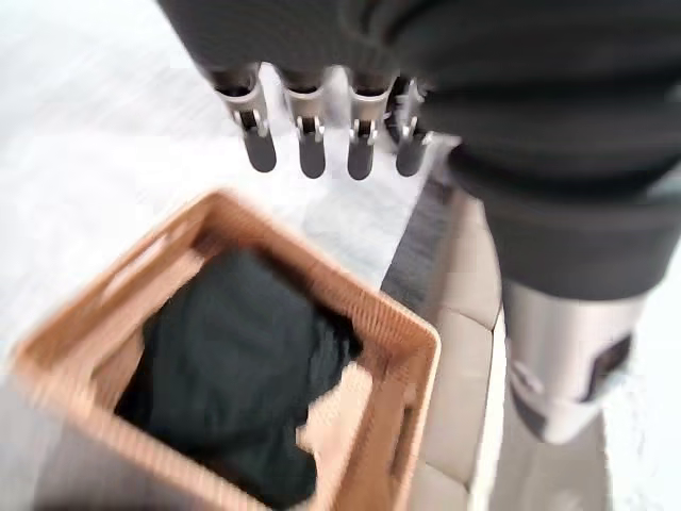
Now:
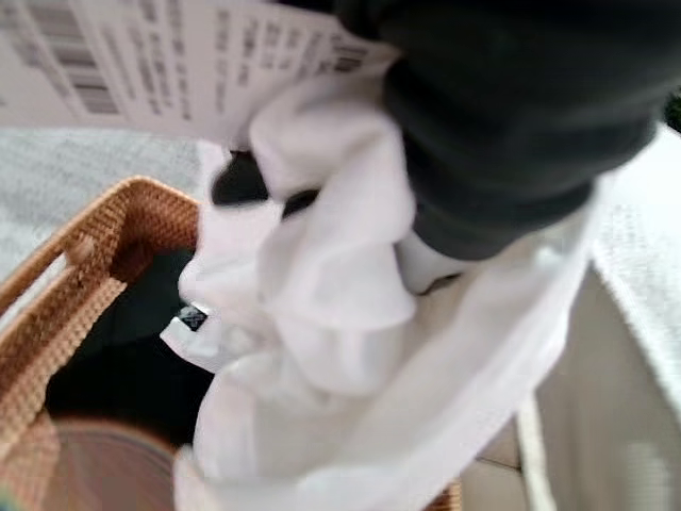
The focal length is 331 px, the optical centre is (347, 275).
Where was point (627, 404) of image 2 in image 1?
[568, 460]
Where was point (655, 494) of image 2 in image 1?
out of view
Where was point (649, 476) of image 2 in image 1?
out of view
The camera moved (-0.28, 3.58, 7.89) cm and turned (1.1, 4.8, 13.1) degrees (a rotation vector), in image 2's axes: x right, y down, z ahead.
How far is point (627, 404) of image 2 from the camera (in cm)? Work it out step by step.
In image 1: (568, 460)
Lens distortion: small
Corrected for the turn = (568, 460) rotated by (-1.1, -4.8, -13.1) degrees = (566, 408)
Shift in x = 566 - 627 = -61 px
Pixels from centre = 566 - 347 = 219 px
Depth = (focal length * move right - pixels from centre * move ahead) / shift = (331 * (-0.28) - 219 * 7.89) / (-61) = (-92.68 - 1727.91) / (-61) = -1820.59 / (-61) = 29.8 cm
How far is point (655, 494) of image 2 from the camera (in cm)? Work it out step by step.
In image 1: out of view, so can't triangulate
Estimated depth ~ 24.9 cm
